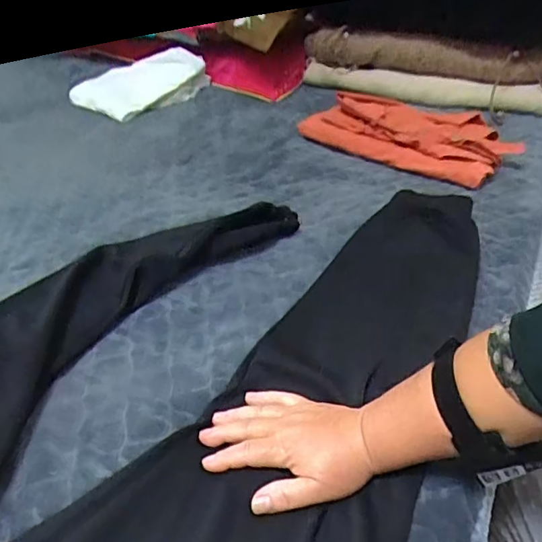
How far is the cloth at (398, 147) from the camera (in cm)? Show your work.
Opposite edges: (300, 121), (494, 173)
Real size ≈ 35.9 cm
Size in the image = sqrt((494 - 300)^2 + (173 - 121)^2) = 201 px
Focal length ≈ 530 px
Distance from the camera = focal length * real size / size in the image = 530 * 35.9 / 201 = 94.7 cm
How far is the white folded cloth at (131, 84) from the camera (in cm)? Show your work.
Opposite edges: (73, 104), (203, 58)
Real size ≈ 28.9 cm
Size in the image = sqrt((203 - 73)^2 + (104 - 58)^2) = 138 px
Distance from the camera = focal length * real size / size in the image = 530 * 28.9 / 138 = 111.0 cm
